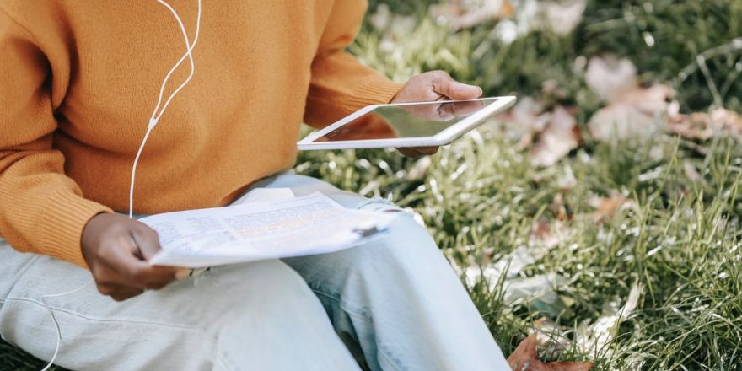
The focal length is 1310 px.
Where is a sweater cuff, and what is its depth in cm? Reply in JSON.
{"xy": [67, 225], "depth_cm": 148.3}
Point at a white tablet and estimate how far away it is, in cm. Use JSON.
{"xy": [406, 125], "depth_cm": 161.8}
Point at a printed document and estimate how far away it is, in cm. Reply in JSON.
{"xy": [263, 230], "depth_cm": 143.8}
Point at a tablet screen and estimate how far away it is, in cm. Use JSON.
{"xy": [405, 120], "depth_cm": 165.1}
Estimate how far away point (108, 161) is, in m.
1.68
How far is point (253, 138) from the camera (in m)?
1.74
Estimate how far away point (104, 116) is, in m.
1.62
